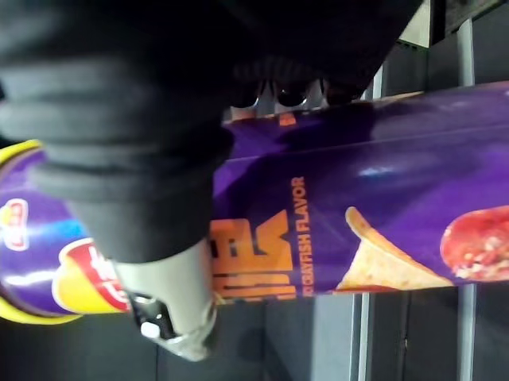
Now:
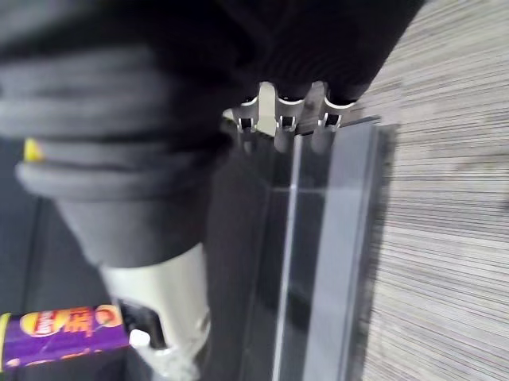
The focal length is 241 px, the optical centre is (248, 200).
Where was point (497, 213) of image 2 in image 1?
out of view
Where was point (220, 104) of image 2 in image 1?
on the gripper
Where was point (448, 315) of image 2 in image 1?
out of view
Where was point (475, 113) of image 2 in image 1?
out of view
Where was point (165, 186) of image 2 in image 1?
on the gripper
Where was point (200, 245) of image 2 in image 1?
on the gripper
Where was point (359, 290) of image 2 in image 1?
out of view
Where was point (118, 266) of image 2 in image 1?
on the gripper
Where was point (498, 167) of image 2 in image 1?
out of view
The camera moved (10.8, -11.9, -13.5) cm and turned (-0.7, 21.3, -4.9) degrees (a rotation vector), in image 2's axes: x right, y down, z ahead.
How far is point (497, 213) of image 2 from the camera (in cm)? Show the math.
Same point in image 1: out of view, so can't triangulate
Depth by eye ~ 46.5 cm
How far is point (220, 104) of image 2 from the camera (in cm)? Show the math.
Same point in image 1: it moves with the camera, so can't triangulate
Depth by eye ~ 6.5 cm
